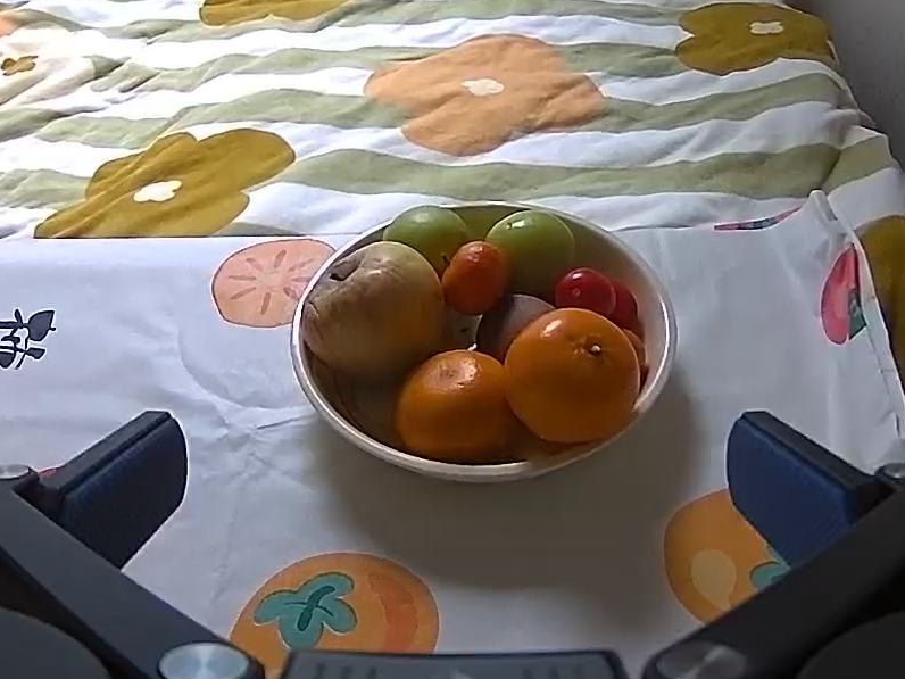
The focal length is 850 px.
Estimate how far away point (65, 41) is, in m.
1.23
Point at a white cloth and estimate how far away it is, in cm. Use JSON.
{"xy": [166, 340], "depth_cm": 48.3}
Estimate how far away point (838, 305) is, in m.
0.45
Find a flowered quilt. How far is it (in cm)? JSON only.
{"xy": [325, 90], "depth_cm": 106.3}
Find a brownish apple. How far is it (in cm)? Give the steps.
Position in the image: (376, 308)
Edges: (326, 367), (430, 263)
Apparent span = √((430 - 326)² + (367 - 263)²) = 147 px
Actual span ≈ 7.3 cm
Depth = focal length · actual span / apparent span = 850 · 7.3 / 147 = 42.2 cm
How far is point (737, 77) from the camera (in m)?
1.02
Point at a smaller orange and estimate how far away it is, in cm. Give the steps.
Position in the image: (456, 405)
Edges: (395, 407), (509, 407)
Apparent span = 509 - 395 = 114 px
Actual span ≈ 5.3 cm
Depth = focal length · actual span / apparent span = 850 · 5.3 / 114 = 39.5 cm
